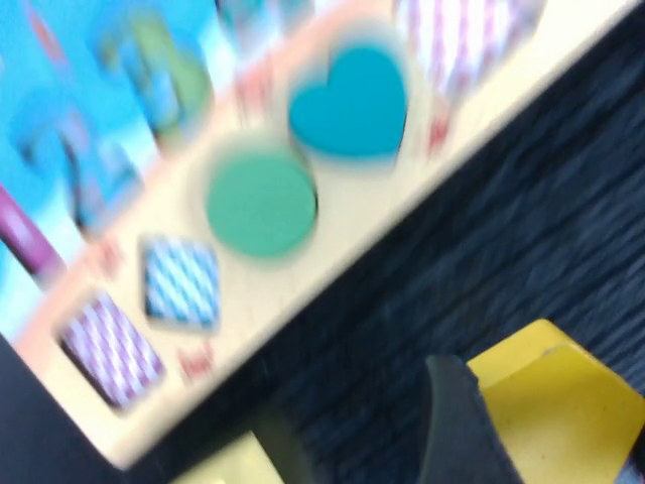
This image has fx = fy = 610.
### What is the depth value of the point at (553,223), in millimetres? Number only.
191

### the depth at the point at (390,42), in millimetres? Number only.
186

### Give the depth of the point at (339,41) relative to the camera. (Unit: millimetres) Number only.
189

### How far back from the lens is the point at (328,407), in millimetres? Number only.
204

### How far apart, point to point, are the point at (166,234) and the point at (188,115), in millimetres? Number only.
40

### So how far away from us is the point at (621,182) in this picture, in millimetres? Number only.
187

